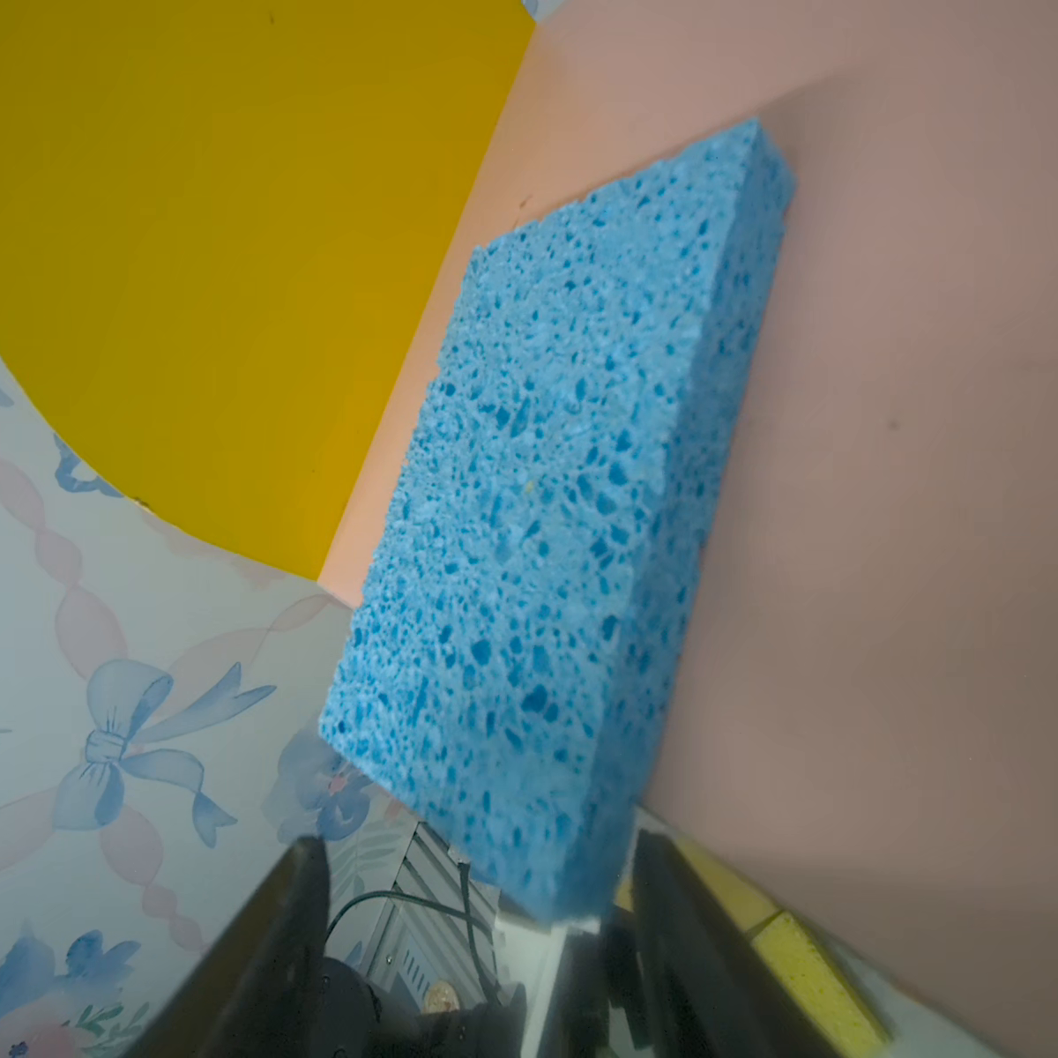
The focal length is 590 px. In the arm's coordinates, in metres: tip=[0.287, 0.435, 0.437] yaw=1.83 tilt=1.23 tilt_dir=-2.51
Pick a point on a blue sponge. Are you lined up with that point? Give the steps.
Blue sponge: at (519, 622)
Spot straight below the gripper: (471, 867)
Gap right in the image ≈ 0.017 m
Gap up in the image ≈ 0.032 m
Image right, in the arm's axes = (cos(yaw), sin(yaw)) = (cos(1.83), sin(1.83)) = (-0.256, 0.967)
Image up, in the arm's axes = (-sin(yaw), cos(yaw)) = (-0.967, -0.256)
Move = gap right * image right + gap up * image up = 0.017 * (-0.256, 0.967) + 0.032 * (-0.967, -0.256) = (-0.035, 0.008) m
Target = tip + move = (0.287, 0.435) + (-0.035, 0.008) = (0.252, 0.443) m
Length of the move = sqrt((-0.035)^2 + 0.008^2) = 0.036 m
Lined up (within 0.02 m)? 0.036 >= 0.02, so no
